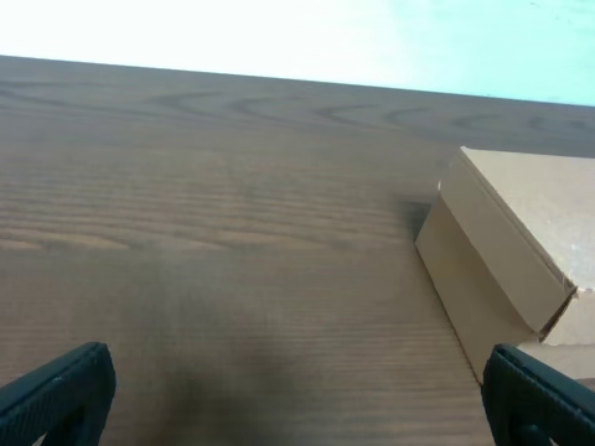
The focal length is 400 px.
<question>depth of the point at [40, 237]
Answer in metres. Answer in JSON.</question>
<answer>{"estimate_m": 0.303}</answer>
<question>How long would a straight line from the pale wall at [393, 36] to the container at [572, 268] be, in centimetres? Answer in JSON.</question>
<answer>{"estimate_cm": 48.3}</answer>
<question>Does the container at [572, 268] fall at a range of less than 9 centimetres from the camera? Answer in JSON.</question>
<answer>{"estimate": false}</answer>
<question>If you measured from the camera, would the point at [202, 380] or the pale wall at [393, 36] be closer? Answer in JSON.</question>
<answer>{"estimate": "point at [202, 380]"}</answer>
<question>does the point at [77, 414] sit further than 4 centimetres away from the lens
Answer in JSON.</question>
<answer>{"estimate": true}</answer>
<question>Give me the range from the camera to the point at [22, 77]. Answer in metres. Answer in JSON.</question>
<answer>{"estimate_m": 0.484}</answer>
